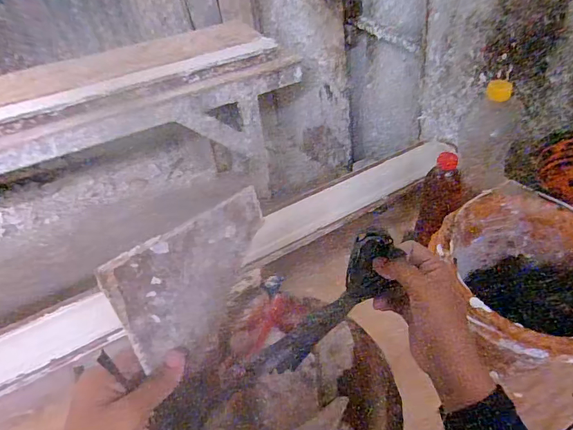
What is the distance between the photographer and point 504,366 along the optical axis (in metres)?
0.586

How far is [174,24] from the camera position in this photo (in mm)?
2131

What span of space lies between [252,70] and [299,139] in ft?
3.080

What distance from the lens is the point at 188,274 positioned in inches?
11.82

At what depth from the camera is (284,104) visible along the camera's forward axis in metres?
2.474

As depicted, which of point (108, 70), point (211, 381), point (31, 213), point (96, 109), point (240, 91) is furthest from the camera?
point (31, 213)

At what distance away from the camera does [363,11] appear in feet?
5.528

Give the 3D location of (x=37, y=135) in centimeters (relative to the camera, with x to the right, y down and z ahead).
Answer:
(-77.9, -25.1, 136.2)

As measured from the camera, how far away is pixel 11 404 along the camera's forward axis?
610mm

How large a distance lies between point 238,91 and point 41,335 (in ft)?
3.612

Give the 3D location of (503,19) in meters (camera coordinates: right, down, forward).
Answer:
(0.540, -0.486, 0.991)

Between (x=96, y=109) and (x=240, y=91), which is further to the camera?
(x=240, y=91)

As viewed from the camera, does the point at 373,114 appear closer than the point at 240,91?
No

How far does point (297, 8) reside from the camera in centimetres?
205.9

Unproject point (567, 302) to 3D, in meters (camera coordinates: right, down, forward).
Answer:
(0.414, 0.129, 0.578)

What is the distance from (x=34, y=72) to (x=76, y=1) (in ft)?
1.989

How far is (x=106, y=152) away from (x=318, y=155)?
1204 mm

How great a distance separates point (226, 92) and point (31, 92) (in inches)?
31.07

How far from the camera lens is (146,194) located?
98.80 inches

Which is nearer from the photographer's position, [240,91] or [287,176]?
[240,91]

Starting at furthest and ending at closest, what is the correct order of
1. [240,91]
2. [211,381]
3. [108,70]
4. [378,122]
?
[378,122], [108,70], [240,91], [211,381]

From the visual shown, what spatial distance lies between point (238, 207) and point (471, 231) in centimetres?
45.2

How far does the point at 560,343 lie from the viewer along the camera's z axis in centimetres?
43.7
